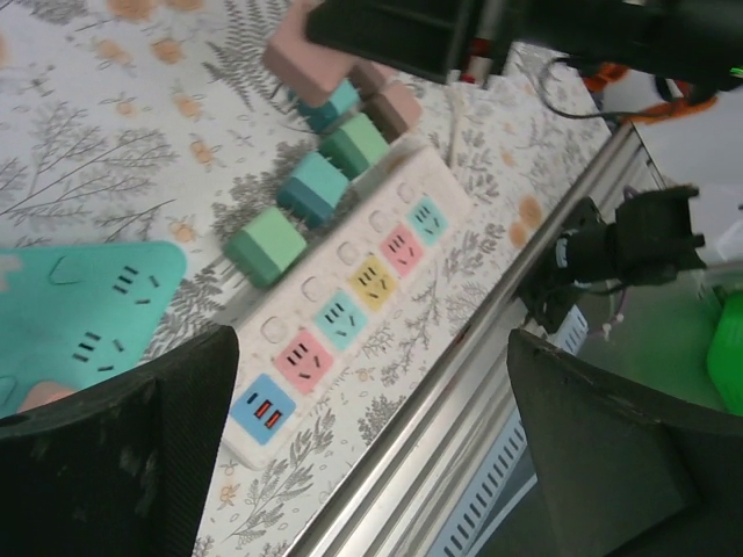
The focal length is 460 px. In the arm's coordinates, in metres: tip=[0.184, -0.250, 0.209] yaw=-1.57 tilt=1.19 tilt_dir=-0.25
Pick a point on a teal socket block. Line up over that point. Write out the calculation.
Teal socket block: pixel (269, 244)
Going straight down, the gripper lands at: (221, 366)
Gap right in the image ≈ 0.019 m
Gap up in the image ≈ 0.084 m
Image right, in the arm's axes = (cos(yaw), sin(yaw)) = (cos(-1.57), sin(-1.57)) = (0.001, -1.000)
Image up, in the arm's axes = (-sin(yaw), cos(yaw)) = (1.000, 0.001)
Move = gap right × image right + gap up × image up = 0.019 × (0.001, -1.000) + 0.084 × (1.000, 0.001) = (0.084, -0.019) m
Target = tip + move = (0.184, -0.250) + (0.084, -0.019) = (0.268, -0.269) m
Distance to move = √(0.084² + (-0.019)²) = 0.086 m
Lined up before moving (within 0.02 m)? 0.086 ≥ 0.02, so no
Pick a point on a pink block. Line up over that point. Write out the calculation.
Pink block: pixel (310, 69)
Going straight down, the gripper lands at: (221, 366)
Gap right in the image ≈ 0.001 m
Gap up in the image ≈ 0.149 m
Image right, in the arm's axes = (cos(yaw), sin(yaw)) = (cos(-1.57), sin(-1.57)) = (0.001, -1.000)
Image up, in the arm's axes = (-sin(yaw), cos(yaw)) = (1.000, 0.001)
Move = gap right × image right + gap up × image up = 0.001 × (0.001, -1.000) + 0.149 × (1.000, 0.001) = (0.149, -0.001) m
Target = tip + move = (0.184, -0.250) + (0.149, -0.001) = (0.333, -0.251) m
Distance to move = √(0.149² + (-0.001)²) = 0.149 m
Lined up before moving (within 0.02 m)? 0.149 ≥ 0.02, so no
